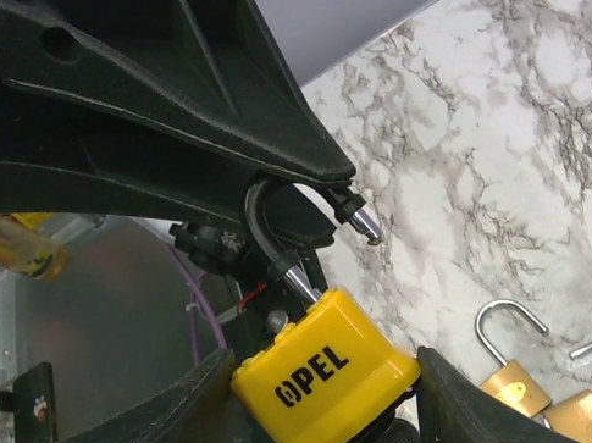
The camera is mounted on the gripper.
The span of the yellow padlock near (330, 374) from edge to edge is 4 centimeters.
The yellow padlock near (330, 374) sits 13 centimeters from the camera.
